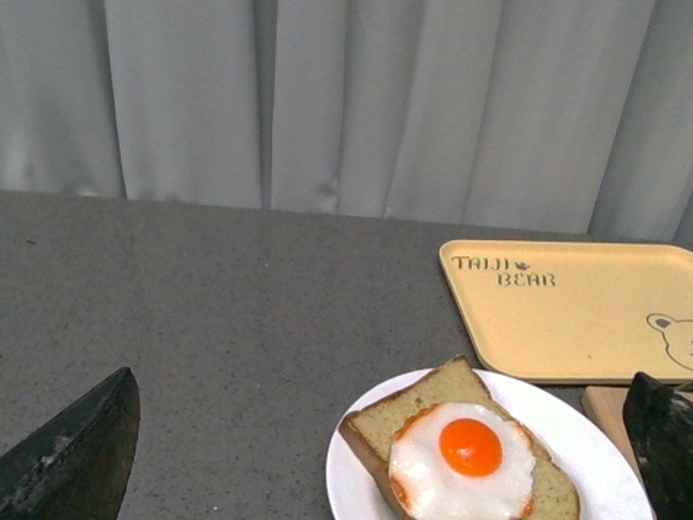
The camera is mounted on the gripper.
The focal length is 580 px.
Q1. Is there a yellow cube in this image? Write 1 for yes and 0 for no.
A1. 0

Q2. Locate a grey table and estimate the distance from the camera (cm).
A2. 152,305, 55.1cm

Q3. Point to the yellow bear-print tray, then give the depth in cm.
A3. 587,321, 58.6cm

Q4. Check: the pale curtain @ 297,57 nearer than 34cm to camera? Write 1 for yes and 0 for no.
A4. 0

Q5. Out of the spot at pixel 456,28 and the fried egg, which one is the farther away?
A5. spot at pixel 456,28

